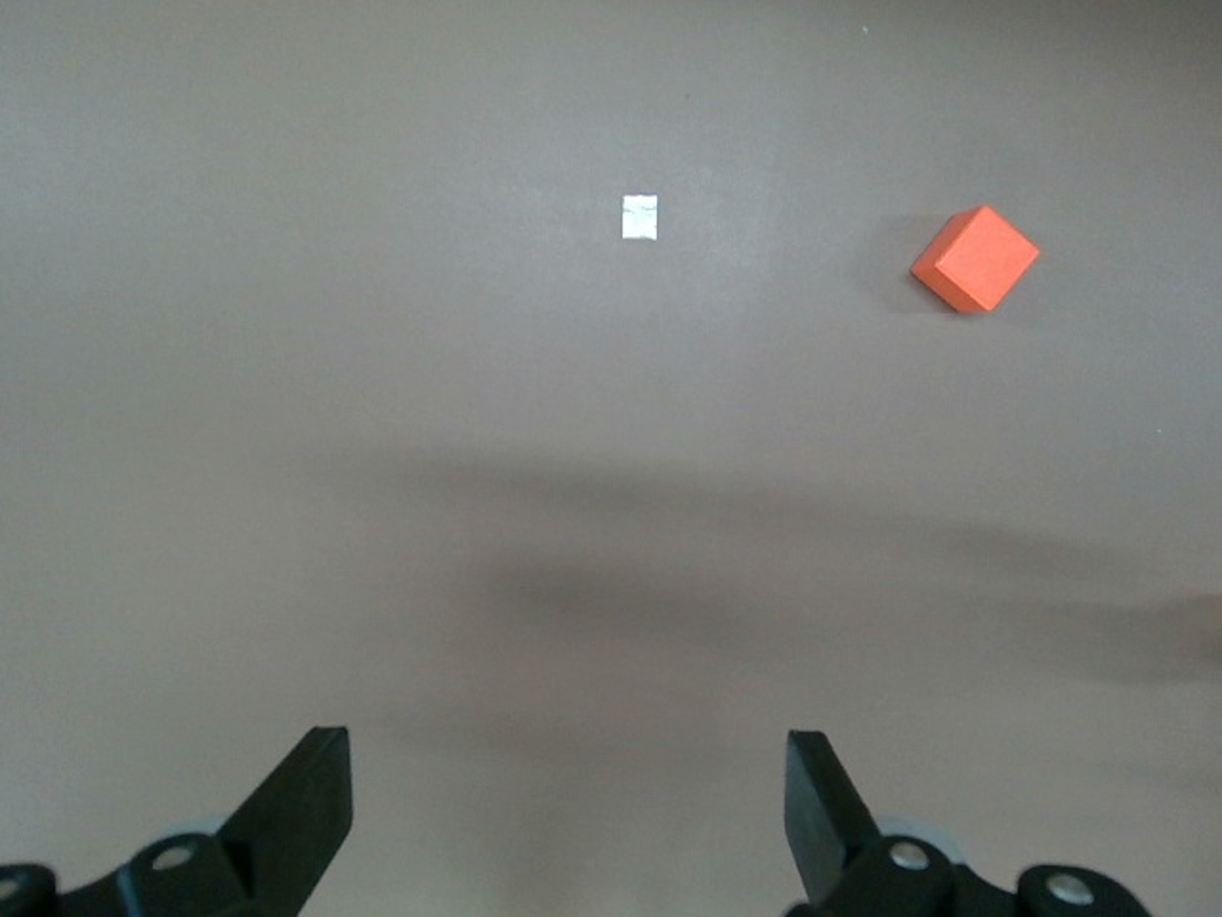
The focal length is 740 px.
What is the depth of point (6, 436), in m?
0.564
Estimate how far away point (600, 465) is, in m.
0.554
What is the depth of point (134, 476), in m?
0.567
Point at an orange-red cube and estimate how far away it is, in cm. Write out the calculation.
Position in the image: (978, 256)
Opposite edges: (940, 231), (1009, 288)
Apparent span = √((1009 − 940)² + (288 − 231)²) = 89 px
Real span ≈ 5.9 cm
Distance from the camera = focal length × real span / apparent span = 740 × 5.9 / 89 = 49.1 cm
